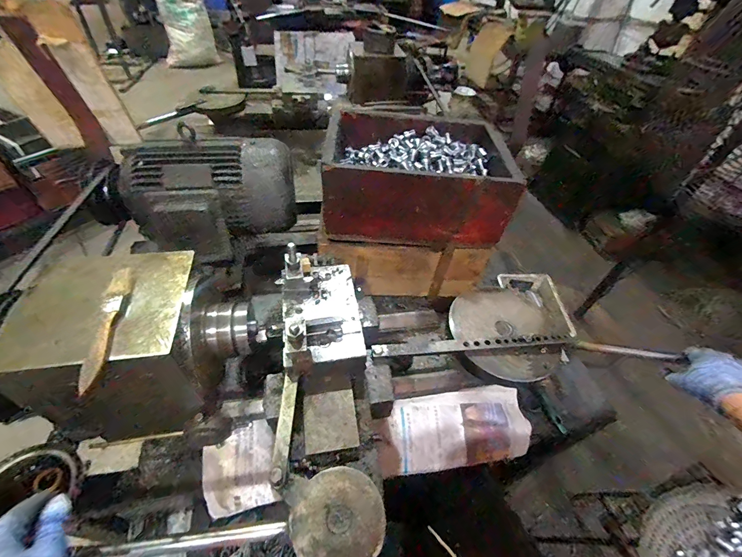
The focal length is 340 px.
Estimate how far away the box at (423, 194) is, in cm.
68.9
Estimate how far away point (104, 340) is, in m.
0.35
